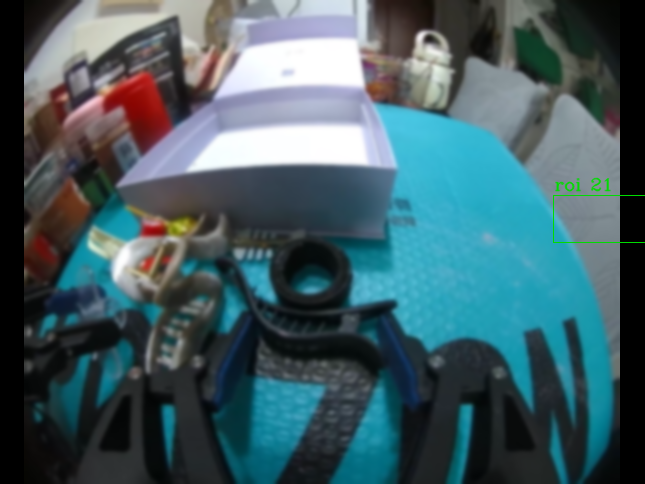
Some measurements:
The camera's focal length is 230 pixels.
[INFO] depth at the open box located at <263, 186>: 0.134 m
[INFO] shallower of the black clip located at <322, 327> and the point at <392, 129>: The black clip located at <322, 327>
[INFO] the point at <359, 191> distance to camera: 0.132 m
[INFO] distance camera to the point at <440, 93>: 0.320 m
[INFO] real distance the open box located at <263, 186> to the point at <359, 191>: 0.058 m
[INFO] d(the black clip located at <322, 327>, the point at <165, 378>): 0.078 m
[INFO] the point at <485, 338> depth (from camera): 0.109 m
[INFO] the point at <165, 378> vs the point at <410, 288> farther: The point at <410, 288>
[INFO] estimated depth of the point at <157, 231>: 0.135 m
